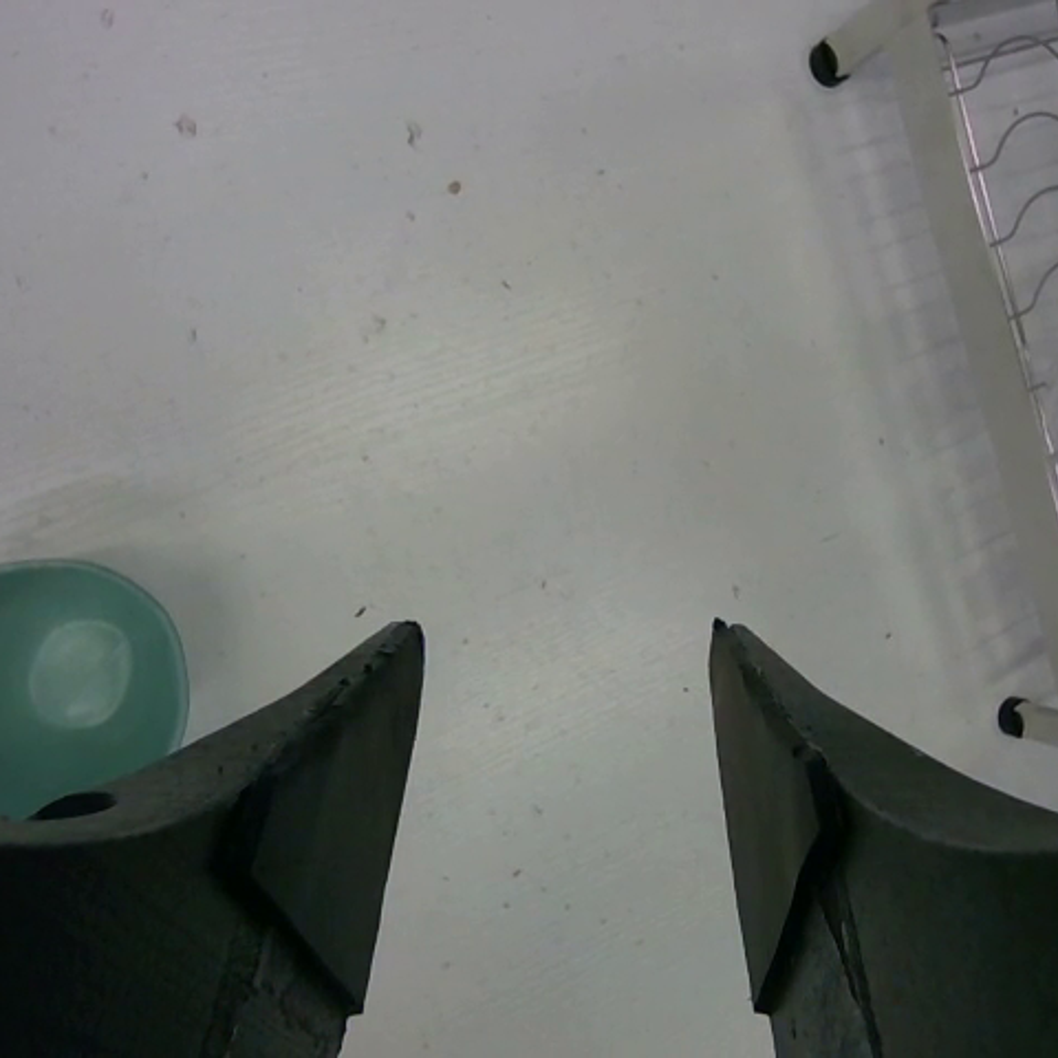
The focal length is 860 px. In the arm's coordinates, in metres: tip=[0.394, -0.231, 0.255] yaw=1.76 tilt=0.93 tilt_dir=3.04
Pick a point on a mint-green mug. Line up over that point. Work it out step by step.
Mint-green mug: at (36, 684)
Spot straight below the gripper: (382, 610)
Gap right in the image ≈ -0.129 m
Gap up in the image ≈ -0.026 m
Image right, in the arm's axes = (cos(yaw), sin(yaw)) = (cos(1.76), sin(1.76)) = (-0.188, 0.982)
Image up, in the arm's axes = (-sin(yaw), cos(yaw)) = (-0.982, -0.188)
Move = gap right · image right + gap up · image up = -0.129 · (-0.188, 0.982) + (-0.026) · (-0.982, -0.188) = (0.050, -0.122) m
Goal = tip + move = (0.394, -0.231) + (0.050, -0.122) = (0.444, -0.353) m
Distance to move = √(0.050² + (-0.122)²) = 0.132 m
Already lined up (within 0.02 m)? 0.132 ≥ 0.02, so no
